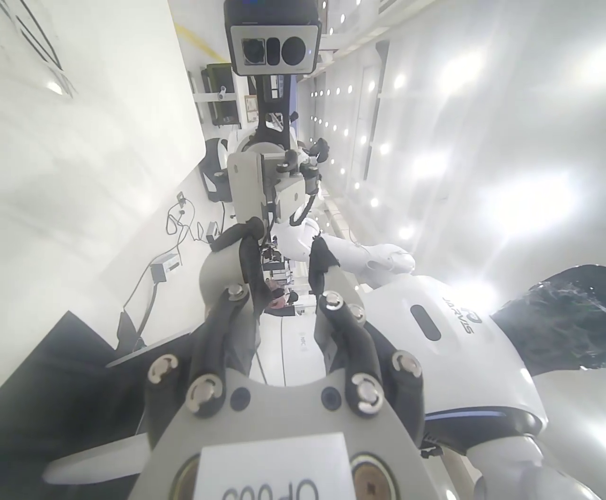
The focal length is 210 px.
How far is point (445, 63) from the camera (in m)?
3.764
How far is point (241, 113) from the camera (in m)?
1.907
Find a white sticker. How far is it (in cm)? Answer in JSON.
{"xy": [272, 467], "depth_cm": 4.7}
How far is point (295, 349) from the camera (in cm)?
39.1
